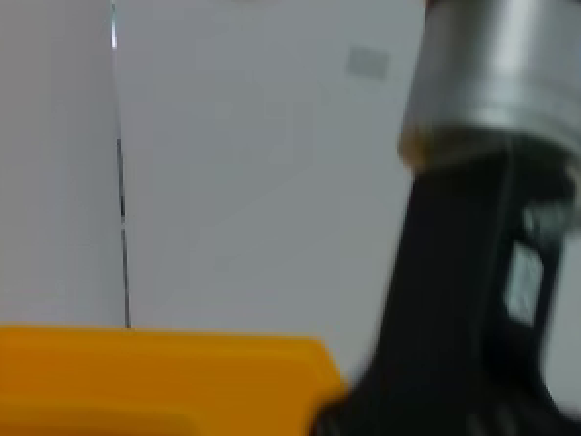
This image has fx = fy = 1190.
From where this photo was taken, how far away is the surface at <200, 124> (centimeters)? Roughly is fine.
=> 89 centimeters
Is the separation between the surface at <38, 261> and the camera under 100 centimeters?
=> yes
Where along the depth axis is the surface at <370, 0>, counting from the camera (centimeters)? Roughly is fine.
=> 84 centimeters
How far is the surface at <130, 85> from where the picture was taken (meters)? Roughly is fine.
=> 0.91 meters
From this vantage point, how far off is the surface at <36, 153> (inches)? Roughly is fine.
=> 32 inches
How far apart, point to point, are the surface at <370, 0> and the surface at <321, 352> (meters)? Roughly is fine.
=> 0.37 meters
